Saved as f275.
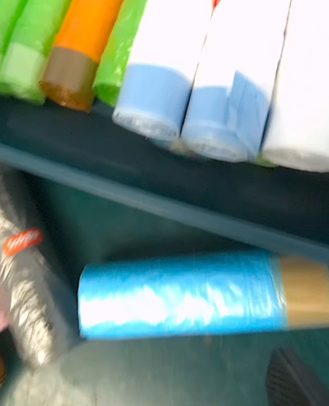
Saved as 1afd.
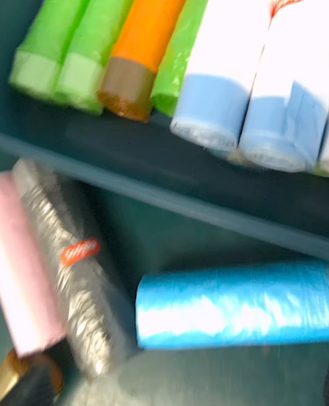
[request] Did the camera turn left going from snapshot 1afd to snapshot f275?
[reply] no
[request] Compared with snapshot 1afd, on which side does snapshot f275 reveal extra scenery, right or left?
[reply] right
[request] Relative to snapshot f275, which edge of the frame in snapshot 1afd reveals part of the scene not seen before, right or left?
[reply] left
